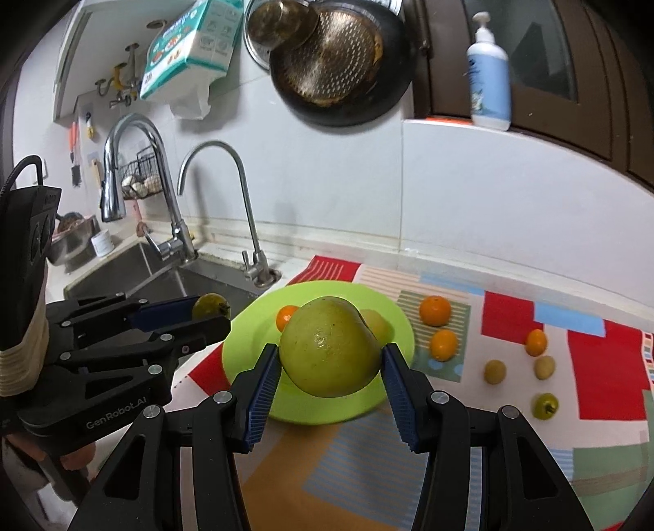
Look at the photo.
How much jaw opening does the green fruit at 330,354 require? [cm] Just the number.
4
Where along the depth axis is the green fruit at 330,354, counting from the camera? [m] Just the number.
0.10
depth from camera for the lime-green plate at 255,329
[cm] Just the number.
31
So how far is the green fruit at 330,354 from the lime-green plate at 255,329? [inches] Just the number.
9
